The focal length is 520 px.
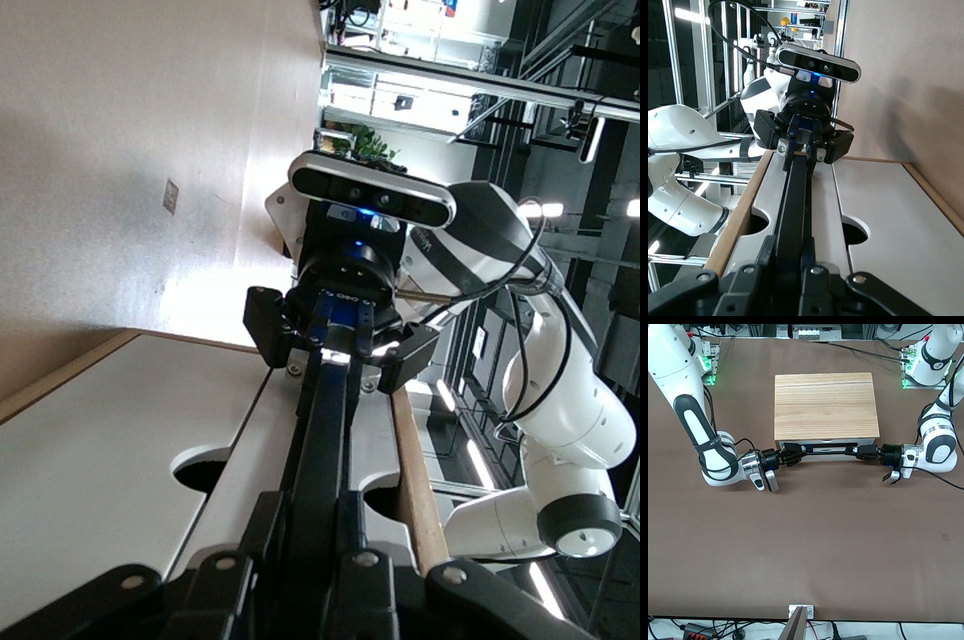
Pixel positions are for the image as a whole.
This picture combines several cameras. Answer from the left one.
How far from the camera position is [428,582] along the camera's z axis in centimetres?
10.7

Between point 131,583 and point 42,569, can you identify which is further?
point 42,569

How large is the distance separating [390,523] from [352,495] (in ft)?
0.176

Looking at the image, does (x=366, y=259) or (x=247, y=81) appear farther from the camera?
(x=247, y=81)

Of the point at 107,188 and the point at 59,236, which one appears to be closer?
the point at 59,236

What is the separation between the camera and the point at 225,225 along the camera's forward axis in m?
0.628

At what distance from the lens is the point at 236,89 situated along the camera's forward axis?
1.885 feet

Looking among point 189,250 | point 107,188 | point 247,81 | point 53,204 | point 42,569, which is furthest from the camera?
point 247,81

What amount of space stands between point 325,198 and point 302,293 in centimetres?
6.1

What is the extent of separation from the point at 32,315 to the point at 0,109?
0.097 m

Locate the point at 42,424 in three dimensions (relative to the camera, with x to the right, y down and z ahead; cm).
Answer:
(-12.7, 4.8, 24.1)

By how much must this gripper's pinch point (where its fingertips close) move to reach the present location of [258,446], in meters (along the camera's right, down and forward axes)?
(-0.026, -0.004, 0.084)

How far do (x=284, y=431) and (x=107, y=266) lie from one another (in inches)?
6.59

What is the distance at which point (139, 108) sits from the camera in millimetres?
344

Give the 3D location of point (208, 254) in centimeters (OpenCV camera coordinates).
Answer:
(-12.1, -7.2, 57.3)

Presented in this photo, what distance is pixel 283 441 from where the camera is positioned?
0.255m

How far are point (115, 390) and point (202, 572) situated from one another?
0.628 feet

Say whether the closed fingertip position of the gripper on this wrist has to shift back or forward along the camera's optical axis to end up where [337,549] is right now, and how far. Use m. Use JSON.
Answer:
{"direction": "back", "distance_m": 0.037}

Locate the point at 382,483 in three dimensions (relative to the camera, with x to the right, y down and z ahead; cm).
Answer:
(3.0, 7.6, 23.8)

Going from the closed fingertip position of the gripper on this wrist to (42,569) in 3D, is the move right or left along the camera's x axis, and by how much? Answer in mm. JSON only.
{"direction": "left", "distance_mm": 83}

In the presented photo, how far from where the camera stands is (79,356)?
32.2 cm

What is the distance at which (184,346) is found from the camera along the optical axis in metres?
0.366

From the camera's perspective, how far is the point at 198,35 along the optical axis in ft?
1.408

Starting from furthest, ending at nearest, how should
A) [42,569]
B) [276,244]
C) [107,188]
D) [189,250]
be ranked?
[276,244], [189,250], [107,188], [42,569]

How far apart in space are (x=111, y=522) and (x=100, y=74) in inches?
9.38

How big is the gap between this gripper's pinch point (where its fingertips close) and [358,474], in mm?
76

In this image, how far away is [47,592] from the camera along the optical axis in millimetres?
153
